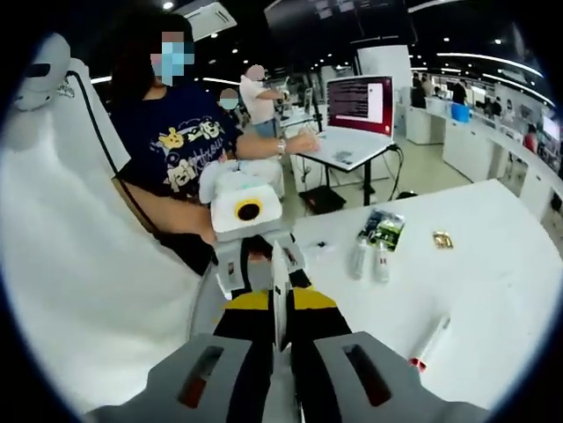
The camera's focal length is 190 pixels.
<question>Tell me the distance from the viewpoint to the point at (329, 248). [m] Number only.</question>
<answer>0.488</answer>
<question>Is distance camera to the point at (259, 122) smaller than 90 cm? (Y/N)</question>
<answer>N</answer>
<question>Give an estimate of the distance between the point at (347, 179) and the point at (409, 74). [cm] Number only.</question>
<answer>362.4</answer>
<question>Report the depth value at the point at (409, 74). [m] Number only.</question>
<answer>2.750</answer>
